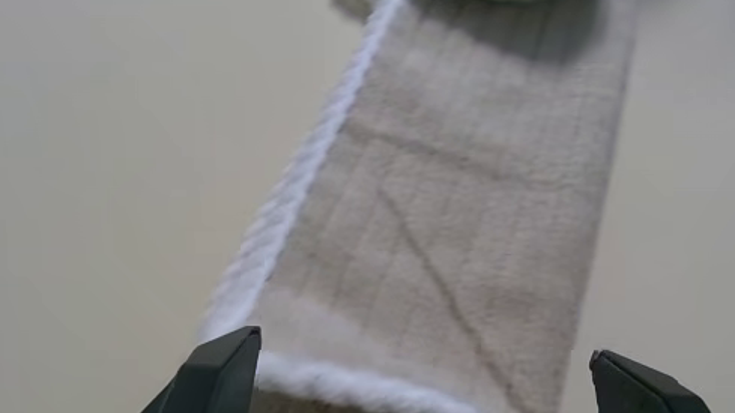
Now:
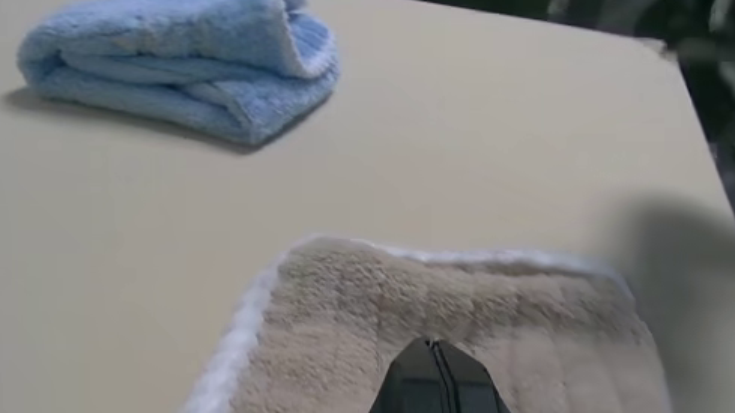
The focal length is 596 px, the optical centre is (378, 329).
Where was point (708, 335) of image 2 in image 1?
out of view
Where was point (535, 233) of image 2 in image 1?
out of view
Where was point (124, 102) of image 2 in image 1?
out of view
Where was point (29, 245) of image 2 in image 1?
out of view
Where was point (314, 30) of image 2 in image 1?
out of view
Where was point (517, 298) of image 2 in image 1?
out of view
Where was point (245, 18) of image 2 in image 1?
out of view
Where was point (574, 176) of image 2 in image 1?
out of view
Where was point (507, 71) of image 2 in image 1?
out of view
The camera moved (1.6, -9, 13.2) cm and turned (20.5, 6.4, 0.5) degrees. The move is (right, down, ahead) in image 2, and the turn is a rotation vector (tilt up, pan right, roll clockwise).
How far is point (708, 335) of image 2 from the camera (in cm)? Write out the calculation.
Match in image 1: out of view, so can't triangulate
Estimated depth ≈ 25.0 cm
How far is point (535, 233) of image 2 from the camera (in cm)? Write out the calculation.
Match in image 1: out of view, so can't triangulate
Estimated depth ≈ 28.4 cm
